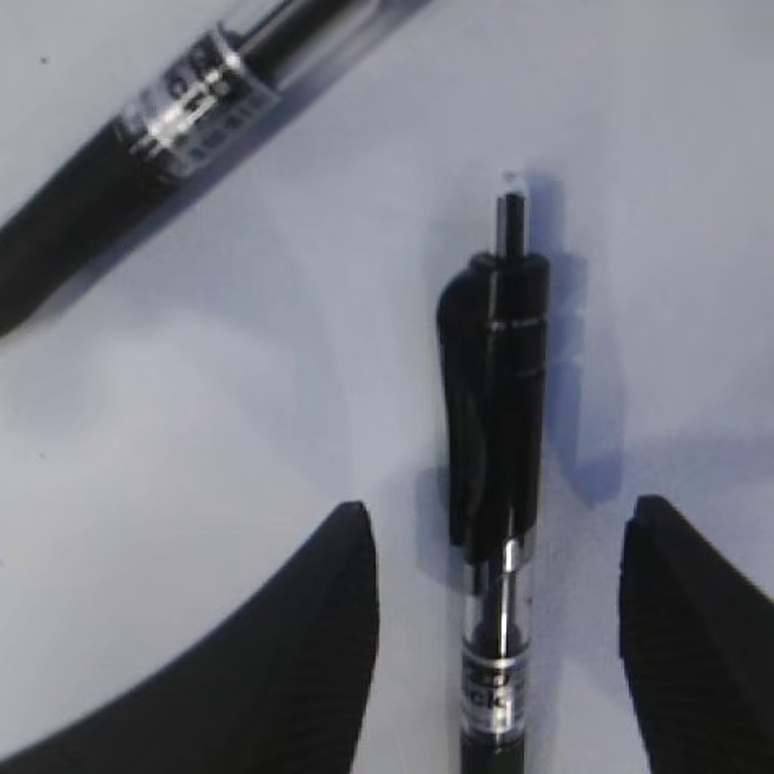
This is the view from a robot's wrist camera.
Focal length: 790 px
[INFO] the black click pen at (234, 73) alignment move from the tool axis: left: 3 centimetres and up: 6 centimetres
